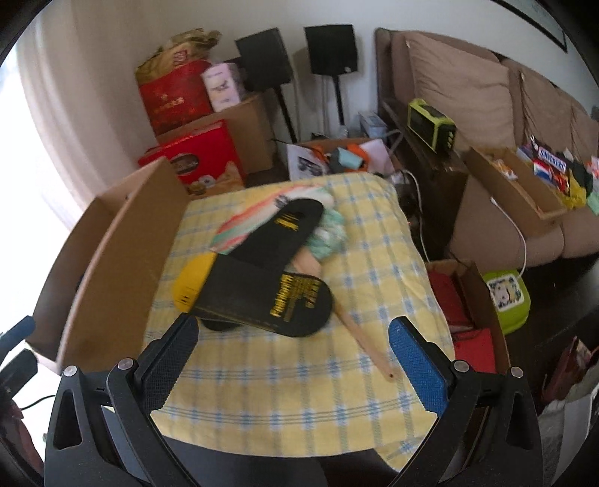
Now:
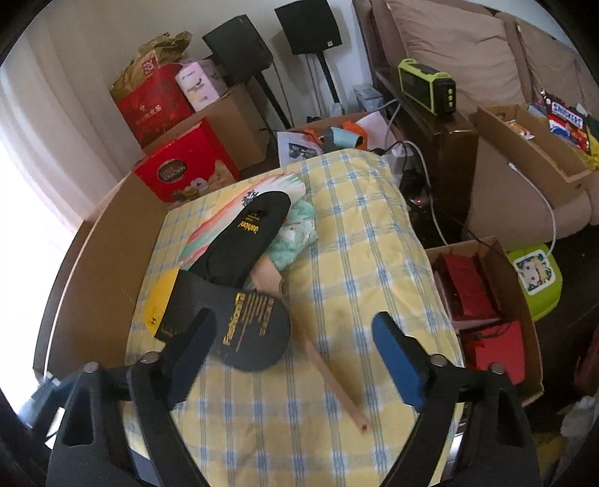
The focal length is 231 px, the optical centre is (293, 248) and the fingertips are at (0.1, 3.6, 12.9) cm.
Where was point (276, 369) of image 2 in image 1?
[317, 335]
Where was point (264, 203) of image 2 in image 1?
[299, 207]
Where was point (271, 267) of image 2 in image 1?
[311, 257]
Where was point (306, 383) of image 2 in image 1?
[342, 346]
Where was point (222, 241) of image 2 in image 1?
[261, 234]
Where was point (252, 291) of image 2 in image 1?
[297, 274]
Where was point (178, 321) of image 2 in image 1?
[218, 299]
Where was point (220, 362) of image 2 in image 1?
[264, 333]
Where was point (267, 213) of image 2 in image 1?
[305, 215]
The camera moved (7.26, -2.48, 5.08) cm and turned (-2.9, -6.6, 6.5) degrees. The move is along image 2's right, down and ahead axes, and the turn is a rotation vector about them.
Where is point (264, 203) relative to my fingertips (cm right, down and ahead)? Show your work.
In image 1: (299, 207)
Lens distortion: small
Corrected for the turn = (299, 207) rotated by (2.9, 6.6, -6.5) degrees = (321, 192)
Shift in x = 321 − 264 = 57 px
Pixels from centre = 321 − 293 = 28 px
Depth = (focal length × move right − pixels from centre × move ahead) ÷ shift = (231 × 7.26 − 28 × 5.08) ÷ 57 = (1677.06 − 142.24) ÷ 57 = 1534.82 ÷ 57 = 26.9 cm
Right of the camera ≈ -3.5 cm
Down from the camera ≈ -5.4 cm
From the fingertips = (right, down, depth) − fingertips = (-3.5, -5.4, 26.9) − (0.1, 3.6, 12.9) = (-3.6, -9.0, 14.0) cm
Is that point where the fingertips would close? no
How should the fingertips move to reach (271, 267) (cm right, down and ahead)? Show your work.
In image 1: (311, 257)
Lens distortion: small
Corrected for the turn = (311, 257) rotated by (2.9, 6.6, -6.5) degrees = (338, 242)
Shift in x = 338 − 271 = 67 px
Pixels from centre = 338 − 293 = 45 px
Depth = (focal length × move right − pixels from centre × move ahead) ÷ shift = (231 × 7.26 − 45 × 5.08) ÷ 67 = (1677.06 − 228.6) ÷ 67 = 1448.46 ÷ 67 = 21.6 cm
Right of the camera = (x − centre x) × depth ÷ focal length = (271 − 293) × 21.6 ÷ 231 = -2.1 cm
Down from the camera = (y − centre y) × depth ÷ focal length = (267 − 248) × 21.6 ÷ 231 = 1.8 cm
From the fingertips = (right, down, depth) − fingertips = (-2.1, 1.8, 21.6) − (0.1, 3.6, 12.9) = (-2.2, -1.8, 8.7) cm
Is that point where the fingertips would close? no
